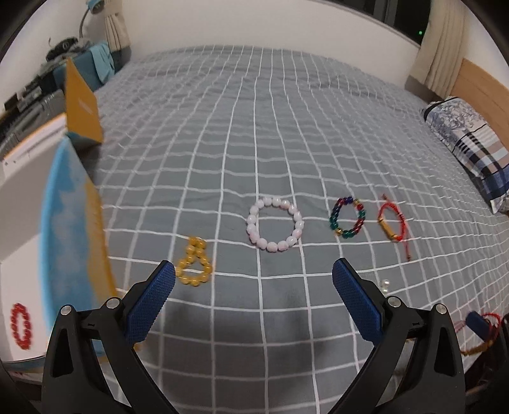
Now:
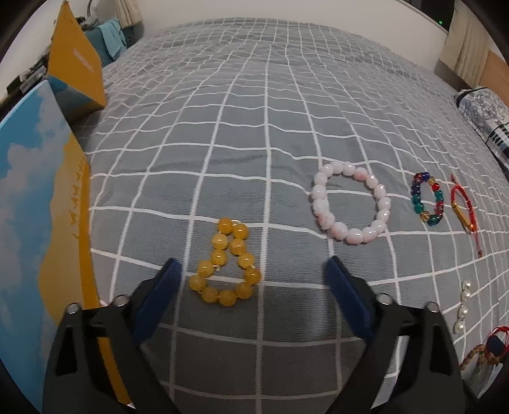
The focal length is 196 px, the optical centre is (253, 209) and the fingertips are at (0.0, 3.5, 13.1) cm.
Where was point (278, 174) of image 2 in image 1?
[226, 208]
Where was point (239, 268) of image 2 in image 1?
[200, 264]
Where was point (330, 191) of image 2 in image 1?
[260, 218]
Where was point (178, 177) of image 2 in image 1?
[165, 211]
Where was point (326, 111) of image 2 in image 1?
[272, 153]
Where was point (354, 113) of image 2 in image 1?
[296, 151]
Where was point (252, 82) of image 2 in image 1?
[219, 127]
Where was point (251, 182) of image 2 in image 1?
[208, 215]
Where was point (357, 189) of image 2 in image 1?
[281, 215]
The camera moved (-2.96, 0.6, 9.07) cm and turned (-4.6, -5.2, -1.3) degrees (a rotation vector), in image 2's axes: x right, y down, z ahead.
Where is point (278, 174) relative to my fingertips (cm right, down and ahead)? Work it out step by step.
In image 1: (226, 208)
Lens distortion: small
Corrected for the turn = (226, 208) rotated by (4.6, 5.2, 1.3) degrees = (244, 192)
Parallax in x = 244 − 278 = -34 px
Pixels from centre = 244 − 253 = -9 px
Depth = (focal length × move right − pixels from centre × move ahead) / parallax = (196 × (-2.96) − (-9) × 9.07) / (-34) = (-580.16 − (-81.63)) / (-34) = -498.53 / (-34) = 14.7 cm
Right of the camera = (x − centre x) × depth / focal length = (278 − 253) × 14.7 / 196 = 1.9 cm
Down from the camera = (y − centre y) × depth / focal length = (174 − 209) × 14.7 / 196 = -2.6 cm
Offset = (right, down, depth) − fingertips = (1.9, -2.6, 14.7) − (0.0, 3.5, 13.1) = (1.9, -6.1, 1.6) cm
Between the fingers? no
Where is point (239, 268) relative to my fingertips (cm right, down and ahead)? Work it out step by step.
In image 1: (200, 264)
Lens distortion: too large to triangulate
Estimated depth ≈ 11.1 cm
Right of the camera ≈ -0.8 cm
Down from the camera ≈ 3.5 cm
Offset = (right, down, depth) − fingertips = (-0.8, 3.5, 11.1) − (0.0, 3.5, 13.1) = (-0.8, 0.0, -2.0) cm
Between the fingers? yes
